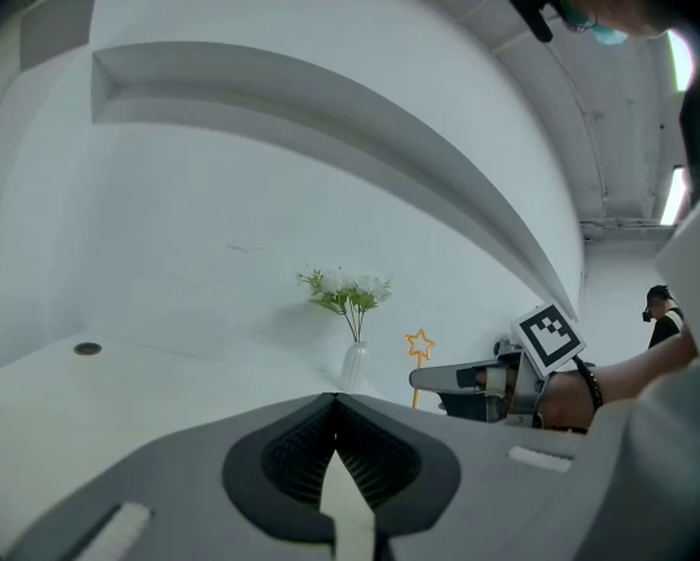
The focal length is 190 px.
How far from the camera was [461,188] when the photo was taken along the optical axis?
68.3 cm

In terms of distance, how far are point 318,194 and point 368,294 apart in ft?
0.992

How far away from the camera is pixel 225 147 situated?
38.6cm

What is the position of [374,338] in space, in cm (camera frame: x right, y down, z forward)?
(7.7, 17.8, 58.3)

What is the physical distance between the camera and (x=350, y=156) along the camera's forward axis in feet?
1.729

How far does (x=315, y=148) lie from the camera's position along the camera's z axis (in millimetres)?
483

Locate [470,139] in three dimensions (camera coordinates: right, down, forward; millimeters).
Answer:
(399, -465, 524)

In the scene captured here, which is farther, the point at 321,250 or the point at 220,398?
the point at 321,250

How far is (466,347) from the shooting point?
2.638ft

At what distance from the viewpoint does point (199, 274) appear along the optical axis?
37.8 centimetres

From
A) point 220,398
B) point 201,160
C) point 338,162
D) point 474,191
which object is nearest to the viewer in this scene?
point 220,398

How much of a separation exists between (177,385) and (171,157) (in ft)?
1.732

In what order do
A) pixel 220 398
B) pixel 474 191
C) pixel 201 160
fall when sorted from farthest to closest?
1. pixel 474 191
2. pixel 201 160
3. pixel 220 398

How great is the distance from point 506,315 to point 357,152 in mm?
1138

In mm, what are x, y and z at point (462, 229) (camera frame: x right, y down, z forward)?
(461, -211, 746)

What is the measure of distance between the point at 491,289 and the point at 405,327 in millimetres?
575

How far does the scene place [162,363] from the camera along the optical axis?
29.1 centimetres

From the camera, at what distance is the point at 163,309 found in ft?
1.112

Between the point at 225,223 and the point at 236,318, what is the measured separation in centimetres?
22.8

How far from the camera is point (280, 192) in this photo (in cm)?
45.1

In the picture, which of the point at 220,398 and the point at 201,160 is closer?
the point at 220,398

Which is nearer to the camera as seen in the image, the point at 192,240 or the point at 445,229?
the point at 192,240

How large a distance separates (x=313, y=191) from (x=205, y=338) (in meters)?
0.464
